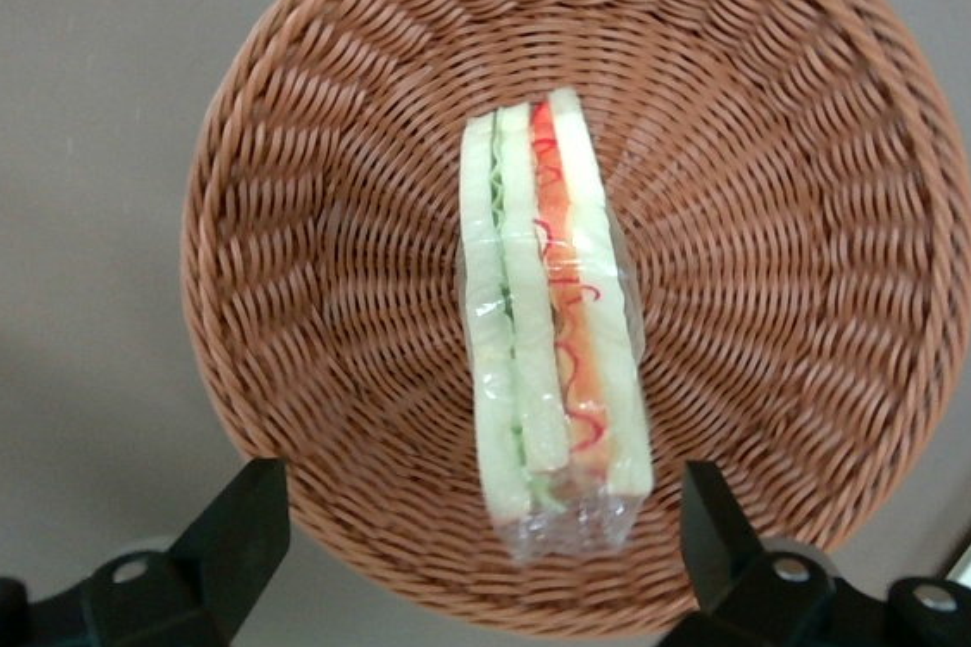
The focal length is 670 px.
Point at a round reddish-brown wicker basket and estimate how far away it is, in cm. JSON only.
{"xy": [794, 180], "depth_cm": 27.7}
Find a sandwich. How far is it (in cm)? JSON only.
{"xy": [552, 335], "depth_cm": 19.7}
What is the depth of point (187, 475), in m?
0.331
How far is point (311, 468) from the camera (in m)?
0.278
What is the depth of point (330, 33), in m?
0.241
